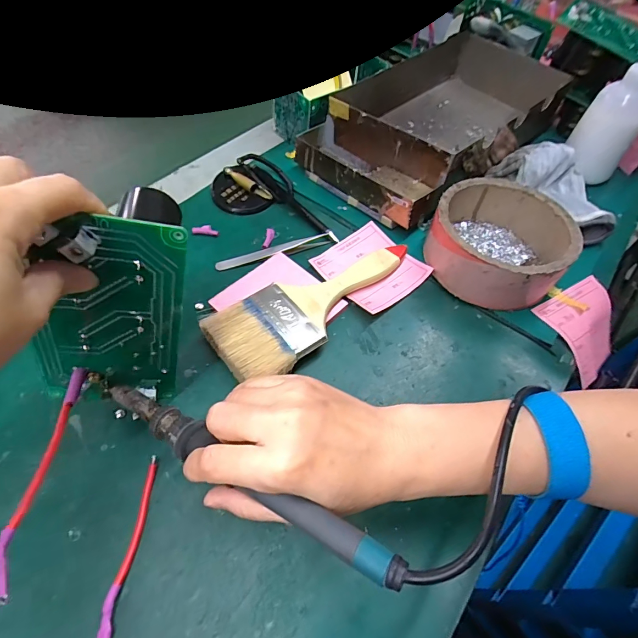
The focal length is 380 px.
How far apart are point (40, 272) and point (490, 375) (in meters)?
0.304

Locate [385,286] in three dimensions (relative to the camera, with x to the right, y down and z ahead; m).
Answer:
(0.061, -0.030, 0.355)

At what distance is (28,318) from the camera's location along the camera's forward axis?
144 millimetres

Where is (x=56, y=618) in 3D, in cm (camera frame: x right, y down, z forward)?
(-14.4, 16.4, 21.1)

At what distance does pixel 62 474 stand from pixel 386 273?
0.289 meters

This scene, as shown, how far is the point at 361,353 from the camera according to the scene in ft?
1.033

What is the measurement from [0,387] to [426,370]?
323mm

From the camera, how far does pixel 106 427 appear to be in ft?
0.890

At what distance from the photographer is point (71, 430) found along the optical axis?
26.8cm

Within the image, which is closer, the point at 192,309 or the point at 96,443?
the point at 96,443

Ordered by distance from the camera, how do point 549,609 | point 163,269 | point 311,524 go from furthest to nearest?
point 549,609 → point 163,269 → point 311,524

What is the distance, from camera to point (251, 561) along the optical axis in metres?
0.231

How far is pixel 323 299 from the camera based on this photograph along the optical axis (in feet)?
1.050

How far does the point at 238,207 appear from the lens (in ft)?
1.324

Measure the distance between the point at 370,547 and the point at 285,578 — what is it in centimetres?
9.7

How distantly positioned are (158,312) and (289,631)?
0.193 meters

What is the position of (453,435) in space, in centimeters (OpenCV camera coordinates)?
(6.8, 5.9, 19.5)

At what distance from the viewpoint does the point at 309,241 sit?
38.1 centimetres

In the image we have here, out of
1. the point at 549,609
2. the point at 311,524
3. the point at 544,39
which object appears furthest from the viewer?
the point at 544,39

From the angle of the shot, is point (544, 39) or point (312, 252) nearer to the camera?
point (312, 252)

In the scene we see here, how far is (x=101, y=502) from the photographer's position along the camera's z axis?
0.248m

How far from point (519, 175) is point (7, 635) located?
1.774 ft

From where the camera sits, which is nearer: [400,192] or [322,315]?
[322,315]
